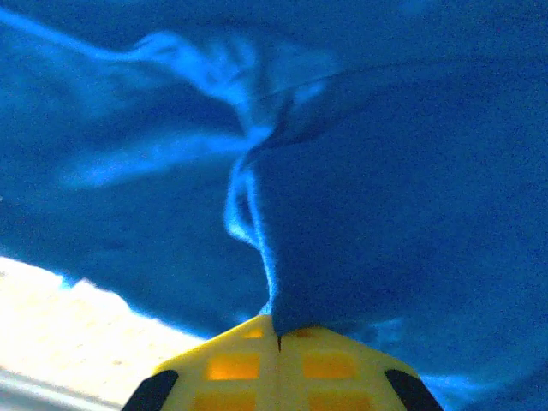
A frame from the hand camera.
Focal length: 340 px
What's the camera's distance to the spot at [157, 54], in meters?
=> 0.123 meters
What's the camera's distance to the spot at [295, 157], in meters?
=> 0.128 meters
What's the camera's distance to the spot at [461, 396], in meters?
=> 0.163 meters
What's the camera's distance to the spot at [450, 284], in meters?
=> 0.143 meters
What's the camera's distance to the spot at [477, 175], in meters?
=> 0.132 meters
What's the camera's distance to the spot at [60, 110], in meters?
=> 0.132 meters
